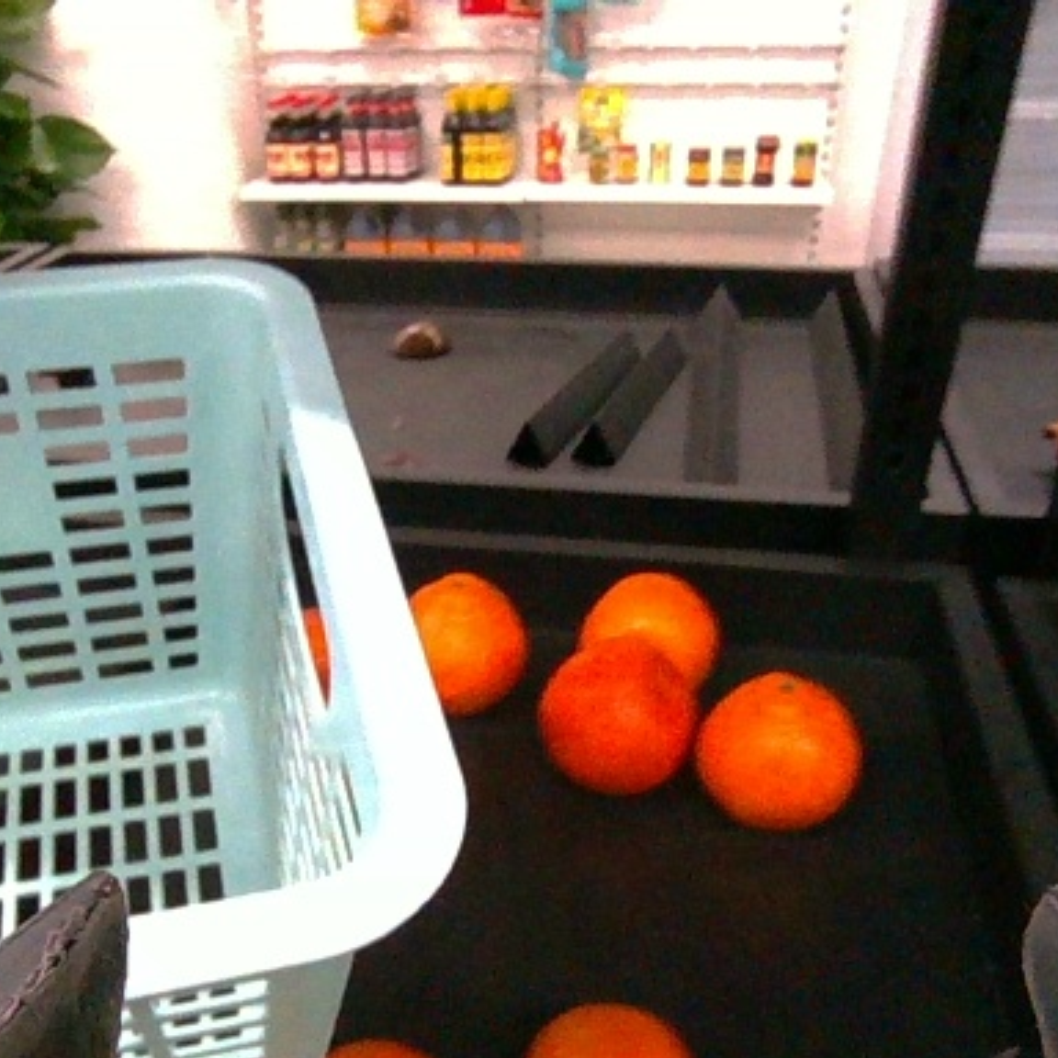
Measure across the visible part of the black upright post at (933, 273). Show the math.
Real size ≈ 5.0 cm
Endpoints: (896, 266), (972, 282)
Size in pixels = √((972 - 896)² + (282 - 266)²) = 78 px
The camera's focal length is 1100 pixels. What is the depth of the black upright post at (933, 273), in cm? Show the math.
Distance from the camera = focal length · real size / size in pixels = 1100 · 5.0 / 78 = 70.5 cm
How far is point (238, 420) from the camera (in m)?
0.41
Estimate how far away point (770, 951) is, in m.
0.57
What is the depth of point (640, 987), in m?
0.54
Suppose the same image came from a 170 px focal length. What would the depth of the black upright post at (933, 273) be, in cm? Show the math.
Distance from the camera = focal length · real size / size in pixels = 170 · 5.0 / 78 = 10.9 cm
